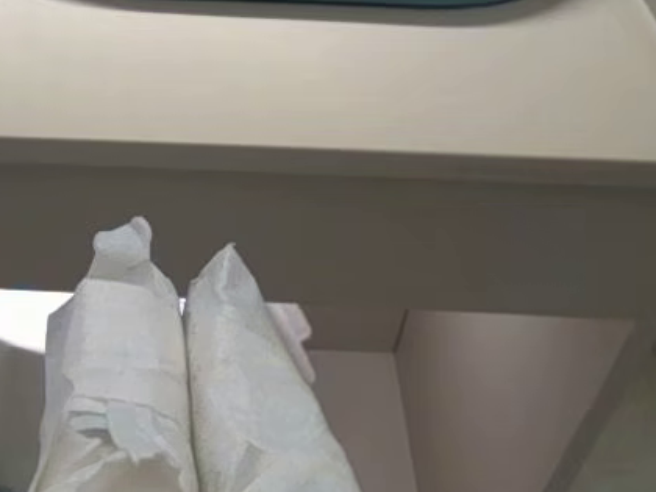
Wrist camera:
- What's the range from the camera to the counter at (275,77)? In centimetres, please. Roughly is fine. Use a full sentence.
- The counter at (275,77) lies at roughly 52 centimetres from the camera.
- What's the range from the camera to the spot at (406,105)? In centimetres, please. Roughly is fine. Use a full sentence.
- The spot at (406,105) lies at roughly 51 centimetres from the camera.
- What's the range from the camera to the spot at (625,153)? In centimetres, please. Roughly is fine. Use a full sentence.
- The spot at (625,153) lies at roughly 51 centimetres from the camera.
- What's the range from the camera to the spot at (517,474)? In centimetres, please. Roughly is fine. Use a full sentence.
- The spot at (517,474) lies at roughly 73 centimetres from the camera.
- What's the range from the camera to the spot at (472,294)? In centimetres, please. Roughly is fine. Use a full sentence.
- The spot at (472,294) lies at roughly 56 centimetres from the camera.
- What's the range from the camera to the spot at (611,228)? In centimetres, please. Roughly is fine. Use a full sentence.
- The spot at (611,228) lies at roughly 54 centimetres from the camera.
